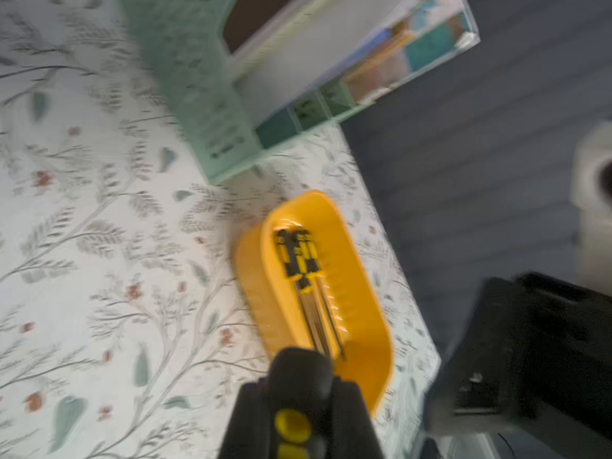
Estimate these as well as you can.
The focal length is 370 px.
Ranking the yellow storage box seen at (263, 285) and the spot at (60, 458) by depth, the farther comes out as the yellow storage box seen at (263, 285).
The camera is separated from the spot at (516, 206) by 0.634 meters.
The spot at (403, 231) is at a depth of 0.751 meters.
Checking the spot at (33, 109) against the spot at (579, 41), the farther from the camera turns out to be the spot at (579, 41).
